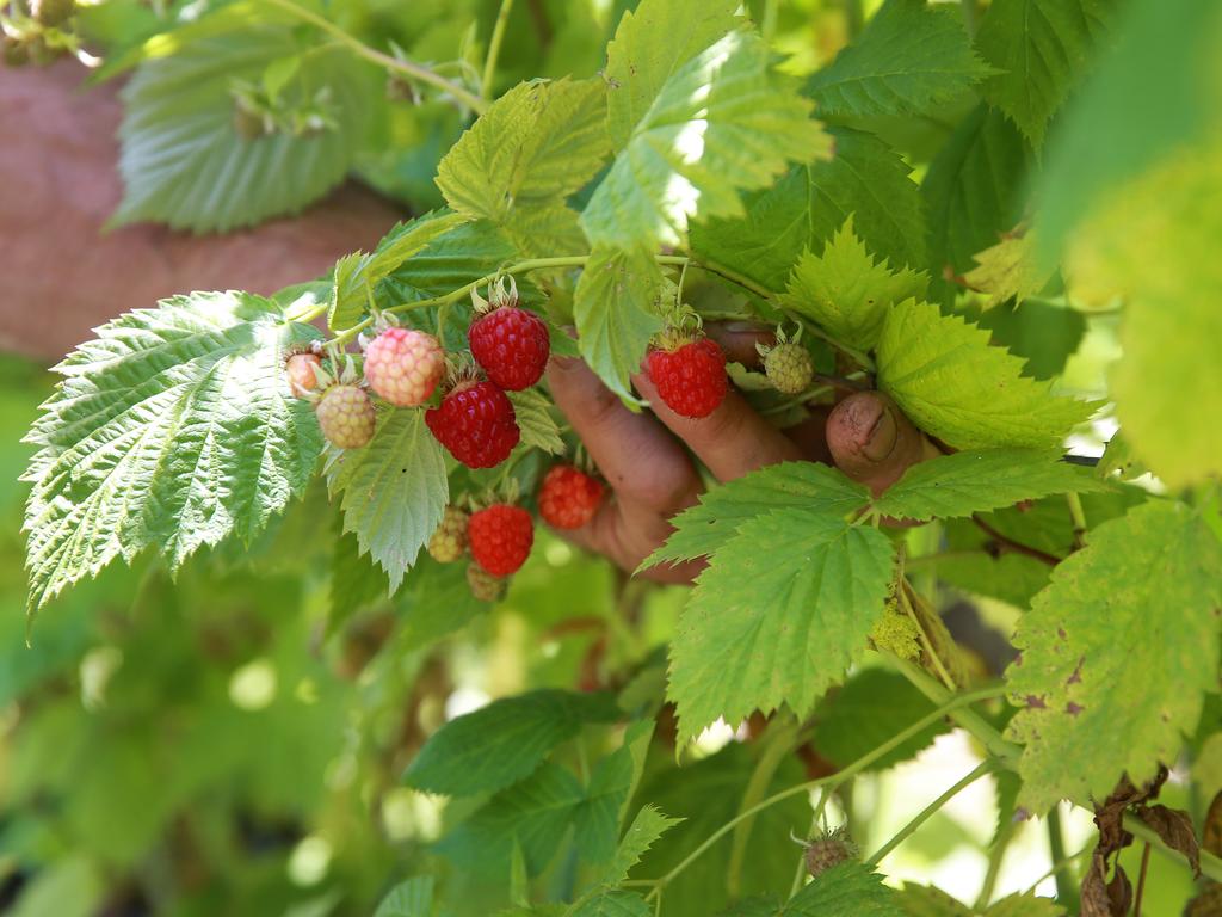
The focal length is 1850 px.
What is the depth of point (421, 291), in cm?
42.0
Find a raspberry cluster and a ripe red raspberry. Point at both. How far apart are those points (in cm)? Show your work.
Raspberry cluster: pixel (424, 371), depth ≈ 38.3 cm
Ripe red raspberry: pixel (475, 424), depth ≈ 39.9 cm
Difference across the image ≈ 1.4 cm
Depth difference = 39.9 − 38.3 = 1.6 cm
Straight-line distance = √(difference across the image² + depth difference²) = √(1.4² + 1.6²) = 2.1 cm
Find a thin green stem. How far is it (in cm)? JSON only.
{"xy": [832, 777], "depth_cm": 43.3}
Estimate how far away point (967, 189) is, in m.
0.509
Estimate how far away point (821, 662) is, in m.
0.376
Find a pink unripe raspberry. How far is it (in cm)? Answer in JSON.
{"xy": [403, 365], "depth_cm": 38.2}
